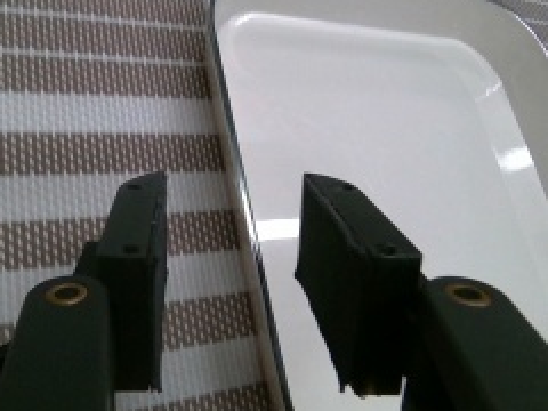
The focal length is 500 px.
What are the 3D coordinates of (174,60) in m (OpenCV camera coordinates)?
(-0.030, -0.044, 0.146)

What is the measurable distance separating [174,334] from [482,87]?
16.8cm

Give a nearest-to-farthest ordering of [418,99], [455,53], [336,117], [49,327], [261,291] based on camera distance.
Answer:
[49,327]
[261,291]
[336,117]
[418,99]
[455,53]

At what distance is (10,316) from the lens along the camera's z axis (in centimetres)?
10.3

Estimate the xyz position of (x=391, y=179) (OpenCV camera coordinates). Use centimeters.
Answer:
(3.9, -0.9, 17.7)

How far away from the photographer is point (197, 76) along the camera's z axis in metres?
0.15

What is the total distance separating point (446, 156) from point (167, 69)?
4.30 inches

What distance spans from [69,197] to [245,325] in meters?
0.06

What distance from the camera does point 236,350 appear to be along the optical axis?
0.13 meters

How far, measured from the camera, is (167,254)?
0.13 metres

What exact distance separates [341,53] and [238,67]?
4.5cm

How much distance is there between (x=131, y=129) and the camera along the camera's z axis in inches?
5.19

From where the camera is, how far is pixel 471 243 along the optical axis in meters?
0.19

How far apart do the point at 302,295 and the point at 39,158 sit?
0.256 ft

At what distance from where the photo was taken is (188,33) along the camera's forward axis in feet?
0.50

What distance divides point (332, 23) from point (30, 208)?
12.7cm

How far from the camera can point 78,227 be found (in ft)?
0.38

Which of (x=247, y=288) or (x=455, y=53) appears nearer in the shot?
(x=247, y=288)

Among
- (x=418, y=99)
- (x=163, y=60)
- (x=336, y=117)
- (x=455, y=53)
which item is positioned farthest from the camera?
(x=455, y=53)

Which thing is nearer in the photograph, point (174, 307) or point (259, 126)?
point (174, 307)

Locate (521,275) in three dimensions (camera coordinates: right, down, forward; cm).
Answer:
(8.7, 2.5, 19.5)

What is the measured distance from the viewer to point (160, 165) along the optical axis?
13.3cm
